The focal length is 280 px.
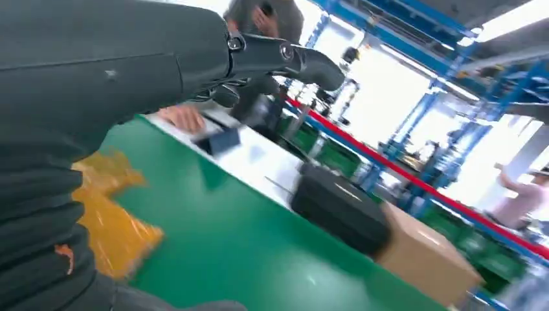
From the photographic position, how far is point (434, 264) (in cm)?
64.6

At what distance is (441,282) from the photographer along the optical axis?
0.650 metres

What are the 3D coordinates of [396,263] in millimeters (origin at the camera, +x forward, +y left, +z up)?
(666, -287, -257)

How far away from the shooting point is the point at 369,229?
0.675 m

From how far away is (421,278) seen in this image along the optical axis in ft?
2.164

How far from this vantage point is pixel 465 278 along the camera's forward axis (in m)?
0.636

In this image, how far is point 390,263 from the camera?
2.198 ft

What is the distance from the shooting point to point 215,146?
0.793 m

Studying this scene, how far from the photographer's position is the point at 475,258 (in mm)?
2271

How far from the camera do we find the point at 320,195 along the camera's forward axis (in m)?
0.696
